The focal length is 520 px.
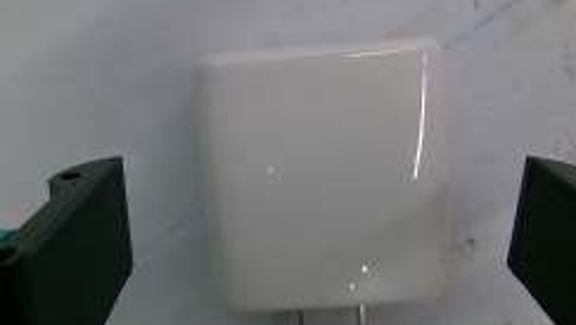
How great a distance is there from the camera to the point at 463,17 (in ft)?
0.38

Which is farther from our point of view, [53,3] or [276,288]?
[53,3]

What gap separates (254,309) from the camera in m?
0.09

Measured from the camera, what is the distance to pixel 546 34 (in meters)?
0.12

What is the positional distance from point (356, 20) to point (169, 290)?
0.08 m

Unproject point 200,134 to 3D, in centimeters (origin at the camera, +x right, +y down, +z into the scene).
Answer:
(-1.6, -0.5, 9.2)

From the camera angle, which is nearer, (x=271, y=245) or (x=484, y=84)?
(x=271, y=245)

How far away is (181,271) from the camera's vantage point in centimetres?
12.3

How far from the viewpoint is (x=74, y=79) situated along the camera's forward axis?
118 millimetres

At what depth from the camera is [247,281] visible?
3.64 inches

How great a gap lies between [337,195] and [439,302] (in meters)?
0.05

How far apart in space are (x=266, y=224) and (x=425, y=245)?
28mm

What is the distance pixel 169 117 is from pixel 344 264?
0.179ft

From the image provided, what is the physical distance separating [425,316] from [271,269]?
0.05 metres

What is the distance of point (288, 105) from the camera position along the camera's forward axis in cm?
8.9

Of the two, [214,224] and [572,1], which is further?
[572,1]

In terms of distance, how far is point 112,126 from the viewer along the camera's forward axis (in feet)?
0.39

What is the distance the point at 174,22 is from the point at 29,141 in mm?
44

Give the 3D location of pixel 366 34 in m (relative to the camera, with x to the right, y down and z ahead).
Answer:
(0.017, -0.029, 0.117)

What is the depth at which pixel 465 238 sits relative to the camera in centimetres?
12.1

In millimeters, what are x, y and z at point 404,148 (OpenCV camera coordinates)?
(20, -2, 89)
